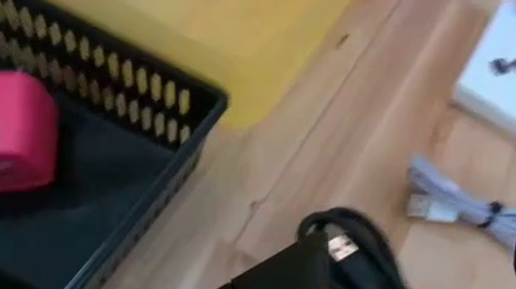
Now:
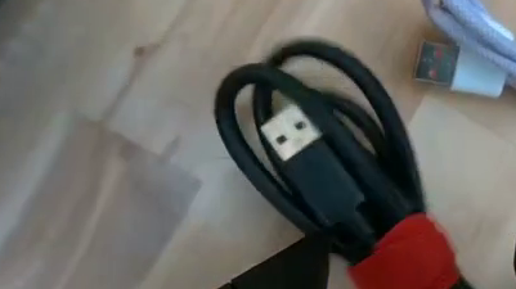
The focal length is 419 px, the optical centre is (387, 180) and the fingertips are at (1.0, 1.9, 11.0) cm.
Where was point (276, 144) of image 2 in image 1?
[334, 252]
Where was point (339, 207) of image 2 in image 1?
[372, 285]
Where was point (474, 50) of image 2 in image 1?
[439, 198]
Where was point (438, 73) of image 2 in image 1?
[419, 211]
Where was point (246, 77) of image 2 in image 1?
[315, 219]
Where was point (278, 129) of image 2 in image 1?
[336, 244]
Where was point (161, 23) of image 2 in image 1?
[265, 188]
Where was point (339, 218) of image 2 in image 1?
out of view
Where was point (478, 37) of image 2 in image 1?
[440, 191]
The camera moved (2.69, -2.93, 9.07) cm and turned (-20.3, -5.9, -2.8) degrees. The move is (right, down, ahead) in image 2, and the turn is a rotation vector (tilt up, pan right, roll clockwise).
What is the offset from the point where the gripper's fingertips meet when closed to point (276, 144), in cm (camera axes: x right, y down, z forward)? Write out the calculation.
Match in image 1: (334, 252)
Lens distortion: small
With the camera's turn undone = (334, 252) rotated by (20.3, 5.9, 2.8) degrees = (378, 100)
Shift in x = 378 - 276 = 102 px
Pixels from centre = 378 - 387 = -9 px
Depth = (focal length * move right - pixels from centre * move ahead) / shift = (419 * 2.69 - (-9) * 9.07) / 102 = (1127.11 - (-81.63)) / 102 = 1208.74 / 102 = 11.9 cm
Right of the camera = (x - centre x) * depth / focal length = (276 - 387) * 11.9 / 419 = -3.2 cm
Down from the camera = (y - centre y) * depth / focal length = (144 - 180) * 11.9 / 419 = -1.0 cm
Offset = (right, down, depth) - fingertips = (-3.2, -1.0, 11.9) - (1.0, 1.9, 11.0) = (-4.2, -2.9, 0.9) cm
Between the fingers? no
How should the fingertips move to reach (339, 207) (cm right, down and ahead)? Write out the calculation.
Match in image 1: (372, 285)
Lens distortion: small
With the camera's turn undone = (372, 285) rotated by (20.3, 5.9, 2.8) degrees = (414, 134)
Shift in x = 414 - 339 = 75 px
Pixels from centre = 414 - 387 = 27 px
Depth = (focal length * move right - pixels from centre * move ahead) / shift = (419 * 2.69 - 27 * 9.07) / 75 = (1127.11 - 244.89) / 75 = 882.22 / 75 = 11.8 cm
Right of the camera = (x - centre x) * depth / focal length = (339 - 387) * 11.8 / 419 = -1.4 cm
Down from the camera = (y - centre y) * depth / focal length = (207 - 180) * 11.8 / 419 = 0.8 cm
Offset = (right, down, depth) - fingertips = (-1.4, 0.8, 11.8) - (1.0, 1.9, 11.0) = (-2.4, -1.1, 0.8) cm
Between the fingers? maybe
